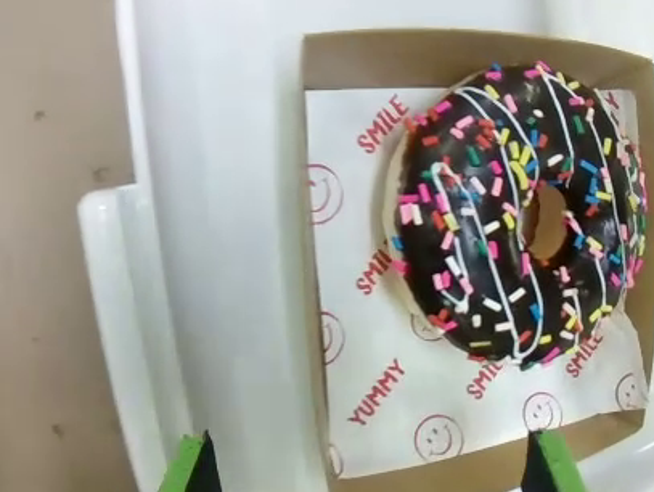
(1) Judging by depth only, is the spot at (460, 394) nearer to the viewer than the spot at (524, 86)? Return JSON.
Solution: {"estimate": false}
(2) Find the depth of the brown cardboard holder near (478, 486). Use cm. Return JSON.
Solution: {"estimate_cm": 17.8}
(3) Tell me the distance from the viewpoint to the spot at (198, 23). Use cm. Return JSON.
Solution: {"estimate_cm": 15.4}
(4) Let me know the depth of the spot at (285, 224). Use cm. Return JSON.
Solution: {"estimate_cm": 17.2}
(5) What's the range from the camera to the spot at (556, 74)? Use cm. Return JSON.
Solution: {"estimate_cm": 15.9}
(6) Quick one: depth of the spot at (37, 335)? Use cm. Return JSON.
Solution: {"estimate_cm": 15.9}
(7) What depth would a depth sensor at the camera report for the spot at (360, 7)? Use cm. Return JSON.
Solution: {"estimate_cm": 17.1}
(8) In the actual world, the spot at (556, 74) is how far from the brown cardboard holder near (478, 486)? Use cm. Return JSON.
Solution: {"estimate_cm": 13.5}
